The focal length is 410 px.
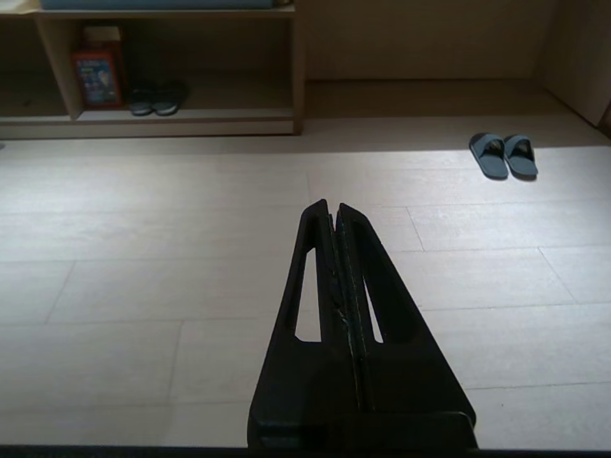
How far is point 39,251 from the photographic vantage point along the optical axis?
104.9 cm

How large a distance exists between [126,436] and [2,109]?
4.572 feet

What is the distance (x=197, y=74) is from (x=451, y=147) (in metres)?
1.105

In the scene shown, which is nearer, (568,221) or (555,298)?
(555,298)

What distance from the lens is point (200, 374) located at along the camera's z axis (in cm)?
80.4

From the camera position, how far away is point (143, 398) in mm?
762

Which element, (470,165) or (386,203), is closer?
(386,203)

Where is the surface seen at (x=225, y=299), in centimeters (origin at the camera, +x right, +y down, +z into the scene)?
(-18.5, 16.3, 94.8)

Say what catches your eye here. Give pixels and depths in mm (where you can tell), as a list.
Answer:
- red box [96, 75]: 1459 mm
- slippers [498, 154]: 1443 mm
- shoe shelf [294, 70]

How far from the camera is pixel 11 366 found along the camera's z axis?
805 mm

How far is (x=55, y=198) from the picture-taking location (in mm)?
1226

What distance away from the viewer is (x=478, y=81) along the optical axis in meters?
1.986

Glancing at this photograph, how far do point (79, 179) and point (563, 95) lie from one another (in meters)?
1.960

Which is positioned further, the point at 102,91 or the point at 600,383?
the point at 102,91

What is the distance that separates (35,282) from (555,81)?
6.971 ft

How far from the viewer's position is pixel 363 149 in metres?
1.489

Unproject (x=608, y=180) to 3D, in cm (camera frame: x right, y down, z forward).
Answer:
(100.7, -16.0, 136.1)

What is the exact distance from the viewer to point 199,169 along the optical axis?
4.474ft
